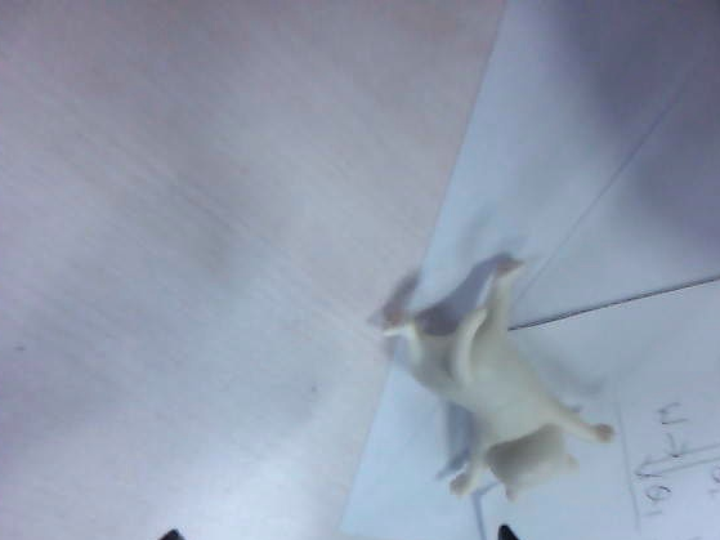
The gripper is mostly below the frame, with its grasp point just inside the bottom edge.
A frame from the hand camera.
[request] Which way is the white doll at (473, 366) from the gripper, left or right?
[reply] right
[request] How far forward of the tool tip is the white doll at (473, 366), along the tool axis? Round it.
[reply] approx. 0.04 m
